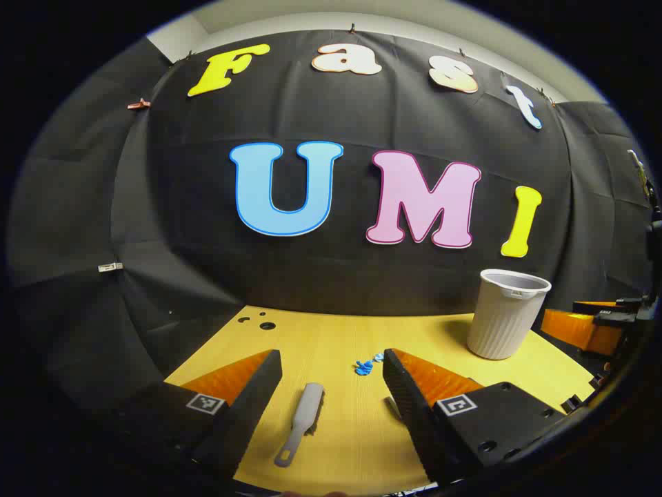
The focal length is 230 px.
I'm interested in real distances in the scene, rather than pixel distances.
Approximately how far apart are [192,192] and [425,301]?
90.4 cm

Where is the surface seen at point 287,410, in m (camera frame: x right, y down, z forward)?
(-0.087, 0.363, 0.320)

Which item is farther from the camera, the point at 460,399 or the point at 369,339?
the point at 369,339

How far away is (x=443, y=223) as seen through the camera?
608 millimetres

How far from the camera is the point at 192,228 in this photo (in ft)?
2.118

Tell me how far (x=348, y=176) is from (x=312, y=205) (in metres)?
0.141

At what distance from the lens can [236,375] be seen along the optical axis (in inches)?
4.09

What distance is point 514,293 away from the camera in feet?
1.249

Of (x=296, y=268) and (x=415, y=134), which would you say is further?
(x=296, y=268)

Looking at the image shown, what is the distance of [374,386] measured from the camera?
1.336ft

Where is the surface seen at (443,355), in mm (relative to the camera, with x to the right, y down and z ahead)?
(320, 344, 502)

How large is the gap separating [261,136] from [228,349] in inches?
27.56

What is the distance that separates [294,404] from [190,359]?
309 mm

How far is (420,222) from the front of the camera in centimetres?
61.6

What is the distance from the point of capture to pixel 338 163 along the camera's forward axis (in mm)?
582

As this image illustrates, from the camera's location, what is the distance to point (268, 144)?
0.561 metres

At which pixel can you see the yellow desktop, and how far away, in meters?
[334, 345], 0.575 meters

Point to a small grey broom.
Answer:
(301, 422)

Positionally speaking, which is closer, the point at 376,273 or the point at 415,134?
the point at 415,134
